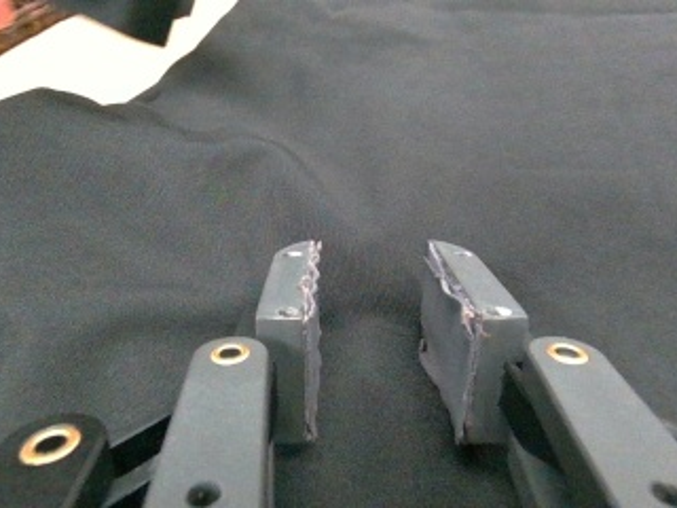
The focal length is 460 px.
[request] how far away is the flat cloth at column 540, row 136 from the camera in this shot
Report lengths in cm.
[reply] 18.1 centimeters.
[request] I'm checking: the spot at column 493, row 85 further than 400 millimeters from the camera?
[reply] No.
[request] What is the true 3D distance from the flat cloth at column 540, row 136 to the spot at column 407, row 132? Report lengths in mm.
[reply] 52 millimeters.
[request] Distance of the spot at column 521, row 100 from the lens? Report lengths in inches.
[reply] 7.7 inches.
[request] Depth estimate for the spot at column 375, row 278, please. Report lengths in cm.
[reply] 13.7 centimeters.
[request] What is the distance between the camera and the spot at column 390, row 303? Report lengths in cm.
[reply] 12.9 centimeters.
